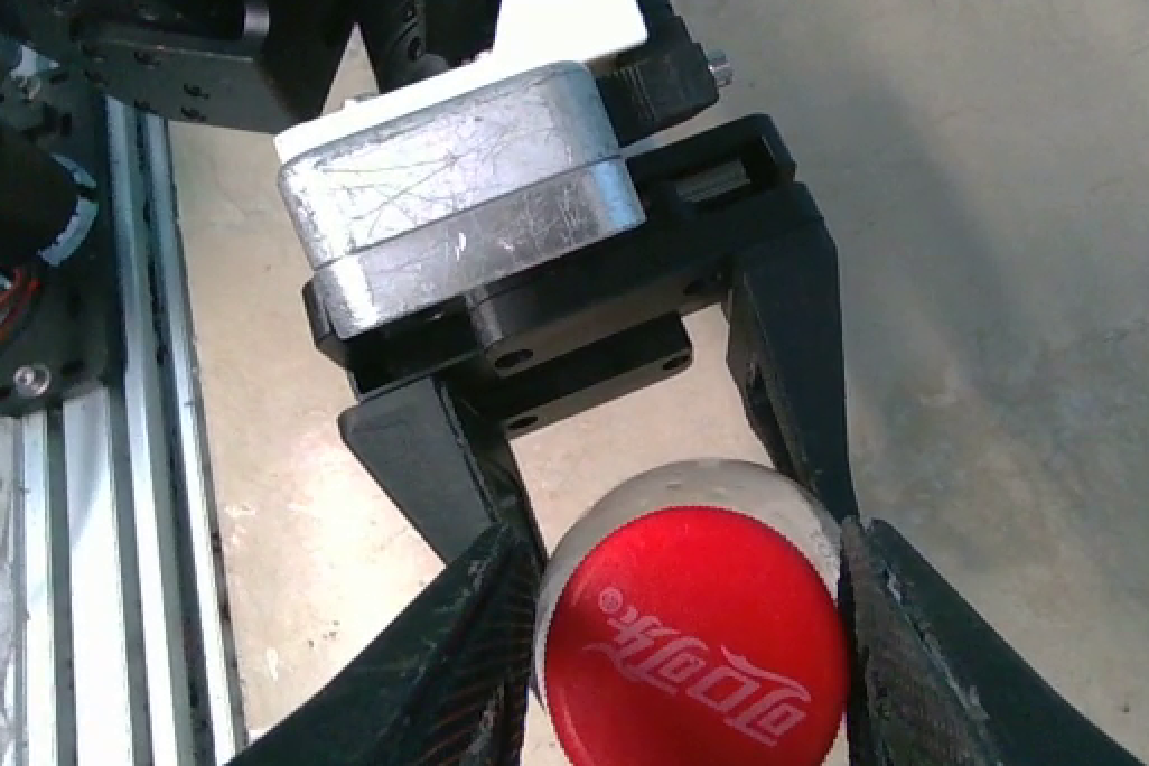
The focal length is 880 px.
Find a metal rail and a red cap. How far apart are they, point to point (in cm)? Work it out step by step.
Metal rail: at (97, 686), depth ≈ 35.0 cm
Red cap: at (695, 664), depth ≈ 8.1 cm
Gap in the image plane ≈ 26.9 cm
Depth gap = 35.0 − 8.1 = 26.9 cm
Distance = √(gap in the image plane² + depth gap²) = √(26.9² + 26.9²) = 38.0 cm
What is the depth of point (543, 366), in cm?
20.0
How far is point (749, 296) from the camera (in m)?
0.166
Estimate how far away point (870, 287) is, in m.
0.387
